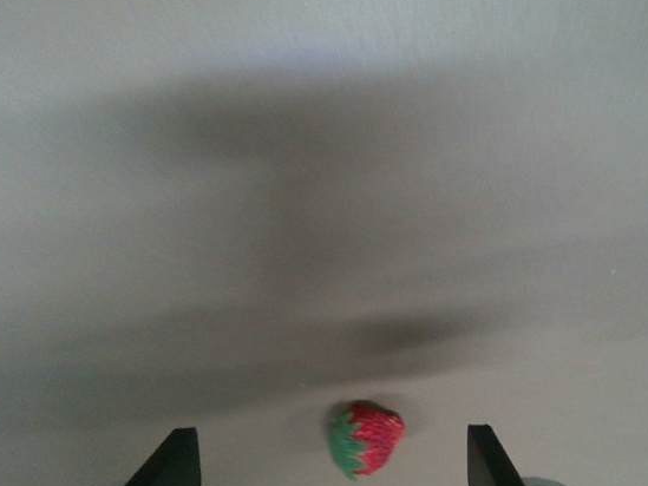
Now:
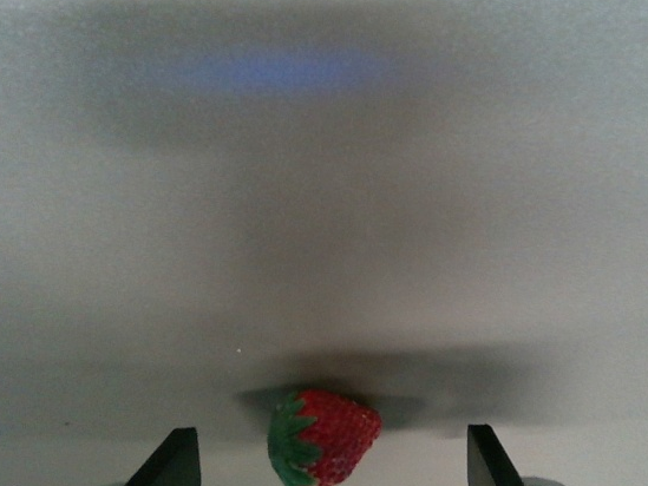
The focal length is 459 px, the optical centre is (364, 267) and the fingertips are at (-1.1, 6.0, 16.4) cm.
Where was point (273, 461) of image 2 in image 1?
[333, 455]
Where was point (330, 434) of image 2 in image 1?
[372, 434]
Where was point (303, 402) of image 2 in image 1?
[352, 414]
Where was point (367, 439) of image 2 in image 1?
[396, 435]
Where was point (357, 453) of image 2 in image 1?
[391, 445]
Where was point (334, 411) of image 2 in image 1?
[373, 418]
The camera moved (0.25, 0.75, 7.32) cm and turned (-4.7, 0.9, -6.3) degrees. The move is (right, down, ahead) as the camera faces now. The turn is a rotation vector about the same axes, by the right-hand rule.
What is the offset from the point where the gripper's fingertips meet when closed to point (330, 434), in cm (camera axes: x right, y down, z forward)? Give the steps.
In image 1: (372, 434)
Lens distortion: small
With the camera's turn undone = (372, 434) rotated by (4.7, -0.9, 6.3) degrees = (349, 392)
Disparity in y = 392 - 434 = -42 px
Pixels from centre = 392 - 267 = 125 px
Depth = (focal length × move down - pixels from centre × move ahead) / disparity = (459 × 0.75 - 125 × 7.32) / (-42) = (344.25 - 915) / (-42) = -570.75 / (-42) = 13.6 cm
Right of the camera = (x - centre x) × depth / focal length = (330 - 364) × 13.6 / 459 = -1.0 cm
Down from the camera = (y - centre y) × depth / focal length = (434 - 267) × 13.6 / 459 = 4.9 cm
Offset = (right, down, depth) - fingertips = (-1.0, 4.9, 13.6) - (-1.1, 6.0, 16.4) = (0.1, -1.1, -2.8) cm
Between the fingers? maybe
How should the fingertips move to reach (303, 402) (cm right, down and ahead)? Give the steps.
In image 1: (352, 414)
Lens distortion: small
With the camera's turn undone = (352, 414) rotated by (4.7, -0.9, 6.3) degrees = (331, 371)
Disparity in y = 371 - 402 = -31 px
Pixels from centre = 371 - 267 = 104 px
Depth = (focal length × move down - pixels from centre × move ahead) / disparity = (459 × 0.75 - 104 × 7.32) / (-31) = (344.25 - 761.28) / (-31) = -417.03 / (-31) = 13.5 cm
Right of the camera = (x - centre x) × depth / focal length = (303 - 364) × 13.5 / 459 = -1.8 cm
Down from the camera = (y - centre y) × depth / focal length = (402 - 267) × 13.5 / 459 = 4.0 cm
Offset = (right, down, depth) - fingertips = (-1.8, 4.0, 13.5) - (-1.1, 6.0, 16.4) = (-0.7, -2.0, -2.9) cm
Between the fingers? no
